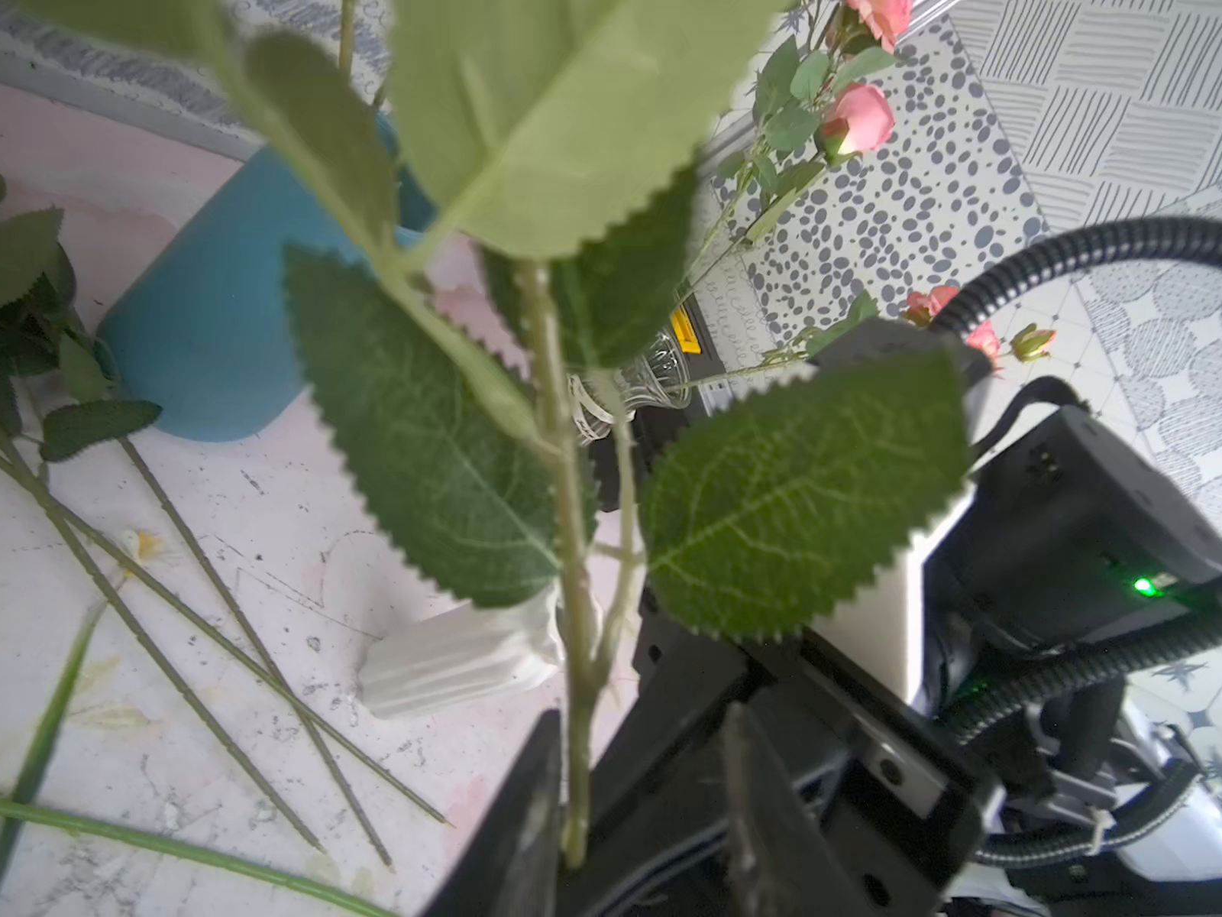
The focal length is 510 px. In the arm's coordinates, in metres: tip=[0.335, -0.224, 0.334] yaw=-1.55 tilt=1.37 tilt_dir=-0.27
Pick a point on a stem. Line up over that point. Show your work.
Stem: pixel (577, 754)
Where the gripper would land: (77, 870)
Gap right in the image ≈ -0.003 m
Gap up in the image ≈ -0.001 m
Image right, in the arm's axes = (cos(yaw), sin(yaw)) = (cos(-1.55), sin(-1.55)) = (0.021, -1.000)
Image up, in the arm's axes = (-sin(yaw), cos(yaw)) = (1.000, 0.021)
Move = gap right * image right + gap up * image up = -0.003 * (0.021, -1.000) + (-0.001) * (1.000, 0.021) = (-0.001, 0.003) m
New position = tip + move = (0.335, -0.224) + (-0.001, 0.003) = (0.334, -0.221) m
Length of the move = sqrt((-0.001)^2 + 0.003^2) = 0.003 m
Already lined up (within 0.02 m)? 0.003 < 0.02, so yes
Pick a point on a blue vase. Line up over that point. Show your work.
Blue vase: pixel (225, 319)
Where the gripper would land: (77, 870)
Gap right in the image ≈ -0.088 m (as if seen from straight overhead; perspective puts the point's pixel right of the landing spot)
Gap up in the image ≈ 0.191 m
Image right, in the arm's axes = (cos(yaw), sin(yaw)) = (cos(-1.55), sin(-1.55)) = (0.021, -1.000)
Image up, in the arm's axes = (-sin(yaw), cos(yaw)) = (1.000, 0.021)
Move = gap right * image right + gap up * image up = -0.088 * (0.021, -1.000) + 0.191 * (1.000, 0.021) = (0.189, 0.092) m
New position = tip + move = (0.335, -0.224) + (0.189, 0.092) = (0.524, -0.132) m
Length of the move = sqrt(0.189^2 + 0.092^2) = 0.210 m
Already lined up (within 0.02 m)? 0.210 >= 0.02, so no
